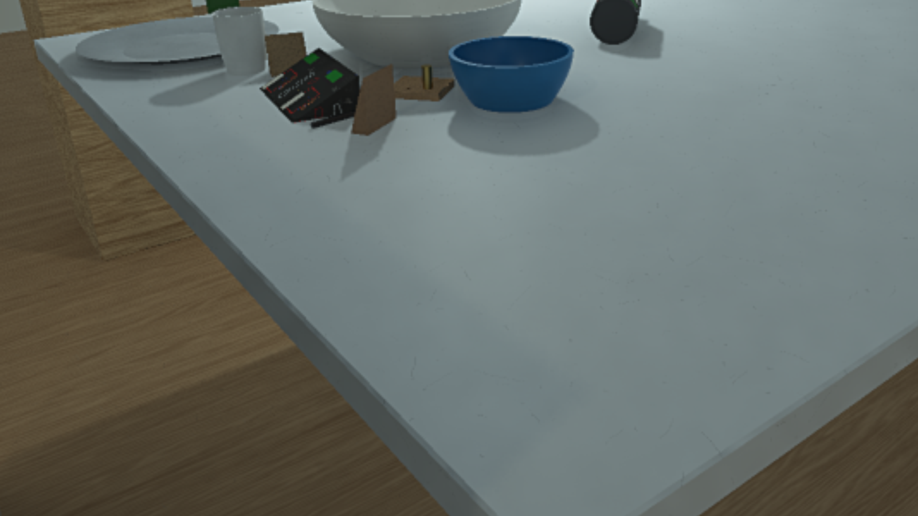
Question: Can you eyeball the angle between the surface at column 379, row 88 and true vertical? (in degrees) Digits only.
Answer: 0

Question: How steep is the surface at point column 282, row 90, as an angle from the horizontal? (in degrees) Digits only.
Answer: 27

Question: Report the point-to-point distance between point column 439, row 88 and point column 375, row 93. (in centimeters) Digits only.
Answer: 11.5

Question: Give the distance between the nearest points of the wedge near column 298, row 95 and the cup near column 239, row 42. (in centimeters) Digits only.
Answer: 6.0

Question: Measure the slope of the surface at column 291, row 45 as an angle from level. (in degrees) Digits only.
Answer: 60

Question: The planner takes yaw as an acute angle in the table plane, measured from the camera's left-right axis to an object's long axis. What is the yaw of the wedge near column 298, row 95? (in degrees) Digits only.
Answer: 64

